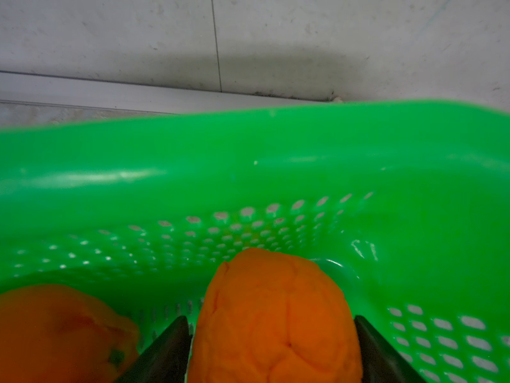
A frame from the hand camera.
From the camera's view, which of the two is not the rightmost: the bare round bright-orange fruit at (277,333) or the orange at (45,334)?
the orange
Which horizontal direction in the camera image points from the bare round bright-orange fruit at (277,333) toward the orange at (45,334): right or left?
left
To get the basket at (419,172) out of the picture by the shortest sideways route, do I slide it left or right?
right
